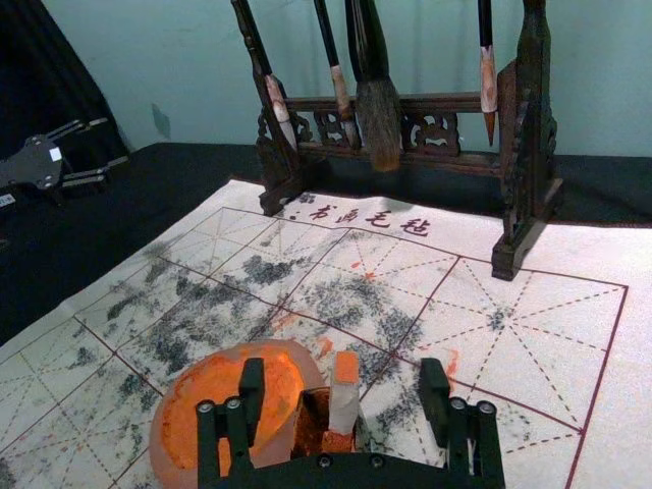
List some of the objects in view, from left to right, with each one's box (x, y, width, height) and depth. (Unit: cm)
- white calligraphy felt mat: [0, 181, 652, 308], 21.1 cm
- orange paint dish: [150, 340, 173, 149], 23.5 cm
- calligraphy brush: [231, 0, 66, 151], 33.5 cm
- dark wooden brush rack: [239, 0, 323, 280], 24.7 cm
- calligraphy brush: [314, 0, 47, 149], 32.4 cm
- calligraphy brush: [345, 0, 55, 171], 28.0 cm
- calligraphy brush: [478, 0, 19, 146], 23.0 cm

